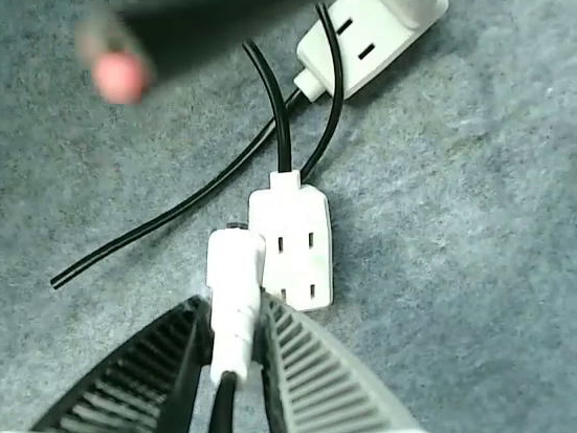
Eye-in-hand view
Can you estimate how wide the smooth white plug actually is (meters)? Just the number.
0.013
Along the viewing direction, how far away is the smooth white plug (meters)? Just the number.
0.126
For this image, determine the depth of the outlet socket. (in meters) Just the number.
0.186
